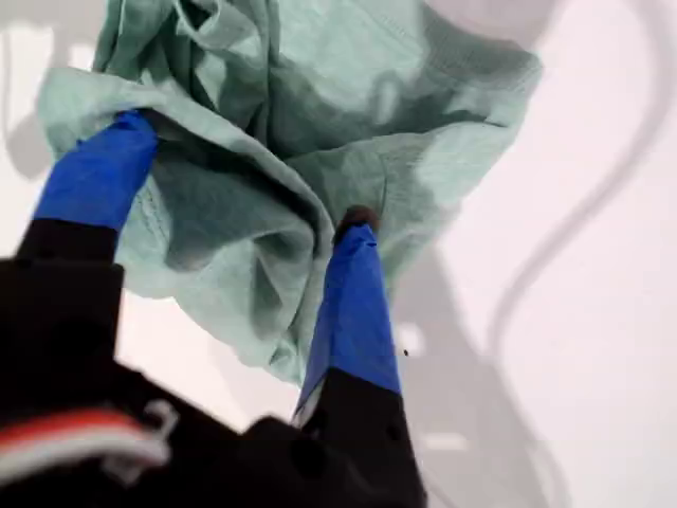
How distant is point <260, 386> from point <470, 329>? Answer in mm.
About 130 mm.
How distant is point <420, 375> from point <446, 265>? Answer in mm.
About 58 mm.
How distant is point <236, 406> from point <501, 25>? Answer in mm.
About 244 mm.
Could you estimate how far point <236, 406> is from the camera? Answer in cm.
About 31.1 cm.
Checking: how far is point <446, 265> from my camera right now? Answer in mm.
About 229 mm.
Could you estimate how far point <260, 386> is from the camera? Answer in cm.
About 29.9 cm.
